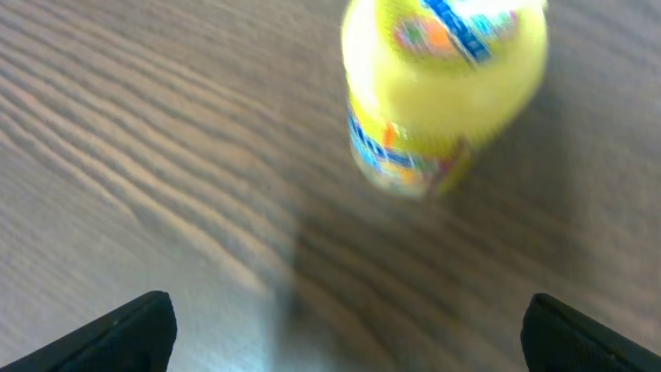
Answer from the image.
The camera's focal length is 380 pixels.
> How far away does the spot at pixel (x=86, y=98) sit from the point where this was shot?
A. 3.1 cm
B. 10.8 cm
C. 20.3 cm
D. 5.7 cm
C.
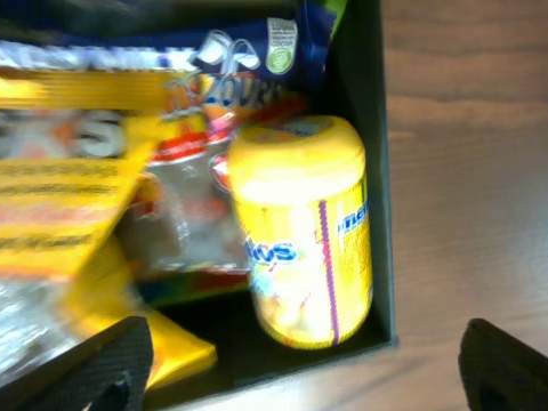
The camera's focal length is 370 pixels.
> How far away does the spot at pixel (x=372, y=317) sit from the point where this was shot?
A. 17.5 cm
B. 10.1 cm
A.
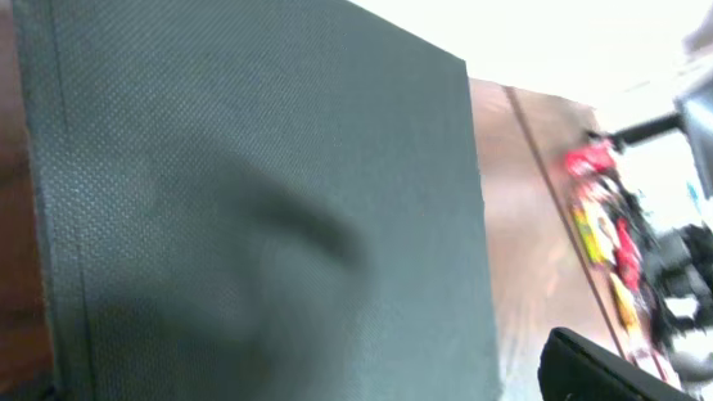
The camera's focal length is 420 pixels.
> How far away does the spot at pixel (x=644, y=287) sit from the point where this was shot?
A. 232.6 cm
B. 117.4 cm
B.
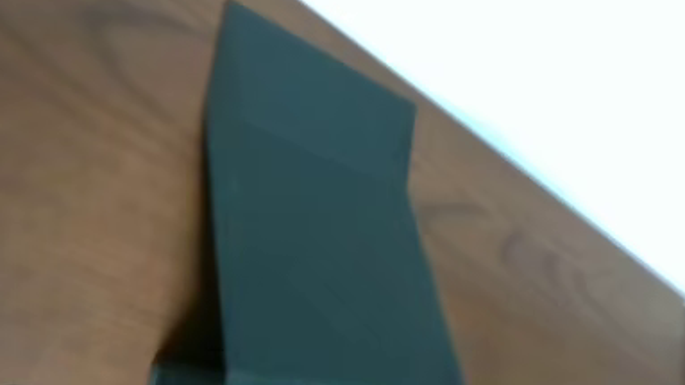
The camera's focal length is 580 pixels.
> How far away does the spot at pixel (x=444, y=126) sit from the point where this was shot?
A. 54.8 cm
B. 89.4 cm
A.
